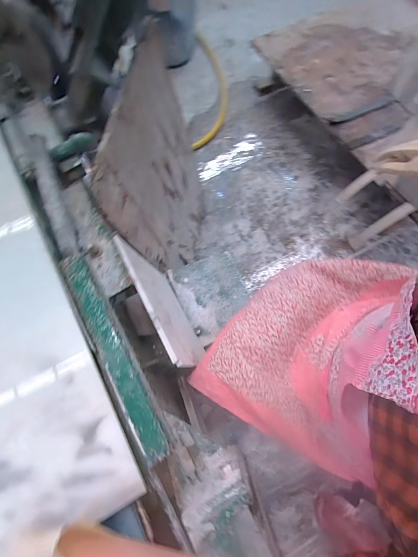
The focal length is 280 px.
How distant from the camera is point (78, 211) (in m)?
0.603

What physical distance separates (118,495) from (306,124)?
1710 millimetres

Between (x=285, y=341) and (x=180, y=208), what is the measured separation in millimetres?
706

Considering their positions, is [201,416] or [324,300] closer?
[324,300]

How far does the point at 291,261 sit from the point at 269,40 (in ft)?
3.342

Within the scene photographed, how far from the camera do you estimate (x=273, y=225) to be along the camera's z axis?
4.371 ft

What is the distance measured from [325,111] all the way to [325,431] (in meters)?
1.314

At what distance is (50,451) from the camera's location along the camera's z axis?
408mm

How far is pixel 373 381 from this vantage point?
0.237 meters

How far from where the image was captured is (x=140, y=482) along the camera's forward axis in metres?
0.393

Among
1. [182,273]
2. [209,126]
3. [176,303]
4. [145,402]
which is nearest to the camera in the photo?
[145,402]

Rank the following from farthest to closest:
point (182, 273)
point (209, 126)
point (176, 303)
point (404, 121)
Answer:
point (209, 126)
point (404, 121)
point (182, 273)
point (176, 303)

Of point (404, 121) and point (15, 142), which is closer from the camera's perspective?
point (15, 142)

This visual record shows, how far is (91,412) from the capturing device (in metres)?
0.424

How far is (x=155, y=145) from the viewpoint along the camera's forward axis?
0.816m

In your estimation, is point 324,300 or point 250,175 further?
point 250,175

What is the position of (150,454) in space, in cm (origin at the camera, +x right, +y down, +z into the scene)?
(-8.5, 25.3, 40.7)

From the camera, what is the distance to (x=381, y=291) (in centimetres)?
51.4

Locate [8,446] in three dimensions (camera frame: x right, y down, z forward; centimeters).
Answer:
(-29.3, 24.6, 41.3)

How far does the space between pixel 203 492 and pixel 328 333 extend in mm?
334

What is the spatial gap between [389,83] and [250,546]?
177.8cm

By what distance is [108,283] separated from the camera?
21.95 inches

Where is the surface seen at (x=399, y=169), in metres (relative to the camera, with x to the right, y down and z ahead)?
(0.340, -0.195, 0.508)
